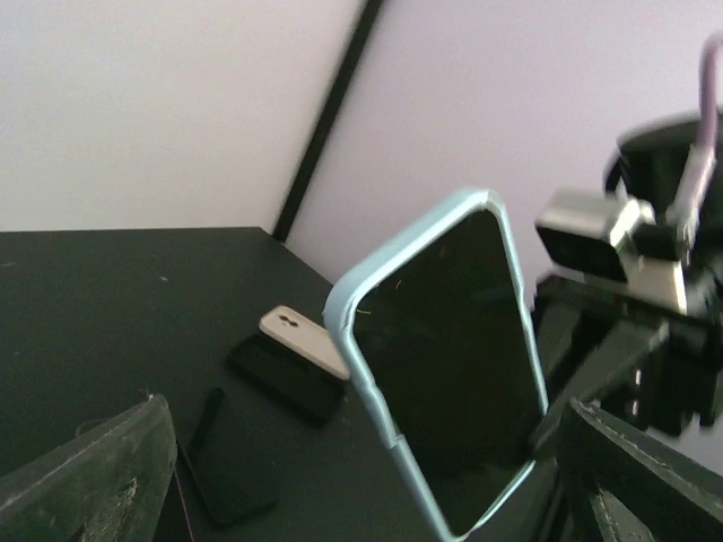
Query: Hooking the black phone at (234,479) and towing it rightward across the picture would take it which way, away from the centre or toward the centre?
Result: toward the centre
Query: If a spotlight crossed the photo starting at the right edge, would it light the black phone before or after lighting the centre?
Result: after
